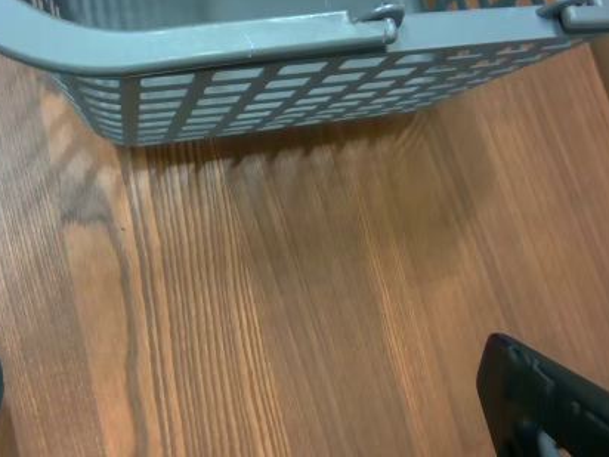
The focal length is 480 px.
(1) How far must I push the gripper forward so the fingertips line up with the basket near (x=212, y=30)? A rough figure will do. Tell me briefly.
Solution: 11 cm.
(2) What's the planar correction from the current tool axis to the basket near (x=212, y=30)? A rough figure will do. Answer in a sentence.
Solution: The gripper should go 1 cm to the left and 5 cm up.
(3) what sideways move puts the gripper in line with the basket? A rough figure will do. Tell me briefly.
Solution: Around 1 cm to the left.
